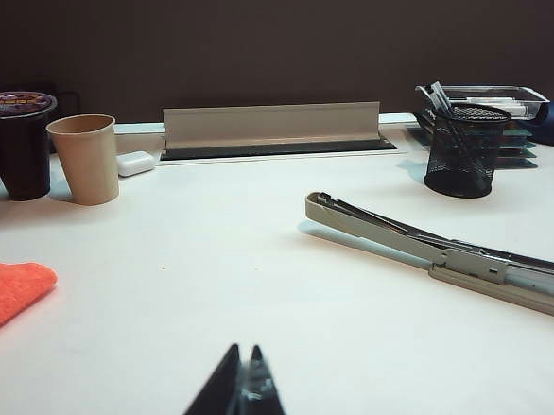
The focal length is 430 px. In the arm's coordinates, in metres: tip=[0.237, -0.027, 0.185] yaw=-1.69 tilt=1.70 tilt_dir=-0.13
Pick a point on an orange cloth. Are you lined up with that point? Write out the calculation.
Orange cloth: pixel (8, 287)
Where the gripper would land if lowered vertically: below the picture
Gap right in the picture ≈ -0.218 m
Gap up in the picture ≈ 0.216 m
Picture right, in the arm's axes = (cos(yaw), sin(yaw)) = (cos(-1.69), sin(-1.69)) = (-0.119, -0.993)
Picture up, in the arm's axes = (-sin(yaw), cos(yaw)) = (0.993, -0.119)
Move = gap right * picture right + gap up * picture up = -0.218 * (-0.119, -0.993) + 0.216 * (0.993, -0.119) = (0.240, 0.191) m
Target = tip + move = (0.237, -0.027) + (0.240, 0.191) = (0.477, 0.164) m
Distance to move = sqrt(0.240^2 + 0.191^2) = 0.307 m
Lined up (within 0.02 m)? 0.307 >= 0.02, so no
